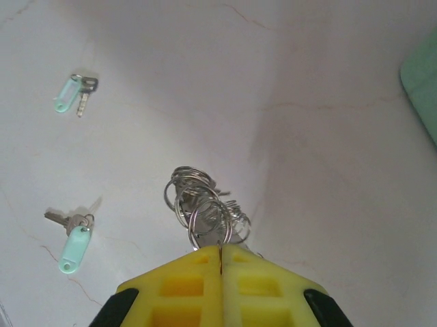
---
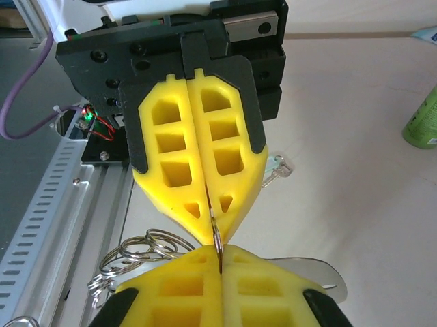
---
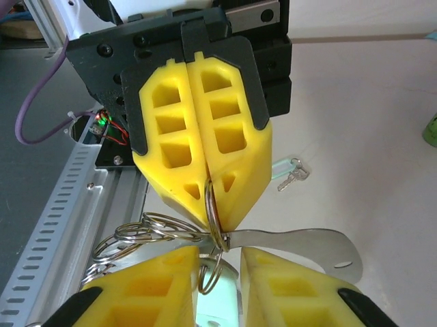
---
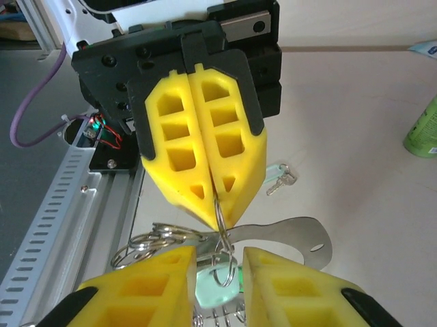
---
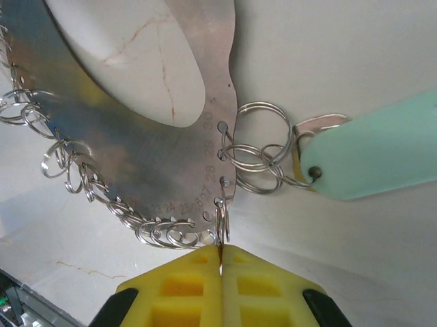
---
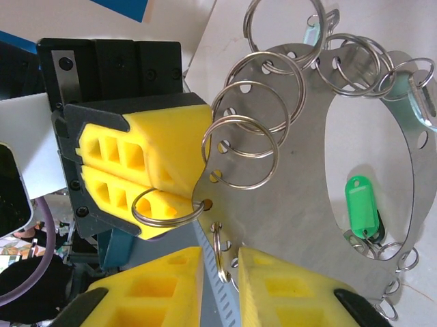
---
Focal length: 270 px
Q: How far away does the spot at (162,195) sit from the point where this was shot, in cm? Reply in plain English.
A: It's 9.1 centimeters away.
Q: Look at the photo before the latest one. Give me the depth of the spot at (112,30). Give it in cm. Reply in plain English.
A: 11.3 centimeters.
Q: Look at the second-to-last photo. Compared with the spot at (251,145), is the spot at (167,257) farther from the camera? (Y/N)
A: Y.
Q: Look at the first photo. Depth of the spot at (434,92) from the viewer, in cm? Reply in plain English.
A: 24.8 centimeters, roughly.
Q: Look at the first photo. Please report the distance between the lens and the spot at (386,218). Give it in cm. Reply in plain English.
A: Close to 25.5 centimeters.
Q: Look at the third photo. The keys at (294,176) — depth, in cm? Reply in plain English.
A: 36.1 centimeters, roughly.
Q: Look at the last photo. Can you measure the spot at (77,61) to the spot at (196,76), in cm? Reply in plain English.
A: They're about 48.2 centimeters apart.
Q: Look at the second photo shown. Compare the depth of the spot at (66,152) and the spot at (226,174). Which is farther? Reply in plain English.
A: The spot at (66,152), it's more distant.
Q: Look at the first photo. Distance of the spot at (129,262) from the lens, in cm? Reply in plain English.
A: Looks like 26.9 centimeters.
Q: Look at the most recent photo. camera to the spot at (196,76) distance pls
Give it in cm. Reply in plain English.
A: Somewhere near 58.8 centimeters.
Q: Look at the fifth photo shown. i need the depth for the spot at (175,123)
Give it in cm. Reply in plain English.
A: Somewhere near 11.1 centimeters.
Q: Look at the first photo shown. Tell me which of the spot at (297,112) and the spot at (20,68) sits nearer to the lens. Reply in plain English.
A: I'd say the spot at (297,112).
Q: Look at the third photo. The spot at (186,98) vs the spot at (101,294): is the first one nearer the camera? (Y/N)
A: N.
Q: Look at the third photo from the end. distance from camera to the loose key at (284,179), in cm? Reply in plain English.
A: 37.9 centimeters or so.
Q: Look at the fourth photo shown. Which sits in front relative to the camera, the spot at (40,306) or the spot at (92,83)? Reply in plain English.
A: The spot at (92,83), it seems.
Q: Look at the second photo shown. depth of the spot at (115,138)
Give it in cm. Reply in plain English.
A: 40.6 centimeters or so.
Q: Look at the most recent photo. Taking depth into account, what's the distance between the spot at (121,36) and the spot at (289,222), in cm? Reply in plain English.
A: Around 61.0 centimeters.
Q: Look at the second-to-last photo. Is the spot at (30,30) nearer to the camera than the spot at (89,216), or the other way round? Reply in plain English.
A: the spot at (30,30)
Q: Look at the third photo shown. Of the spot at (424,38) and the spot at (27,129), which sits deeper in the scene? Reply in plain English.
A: The spot at (424,38), by depth.
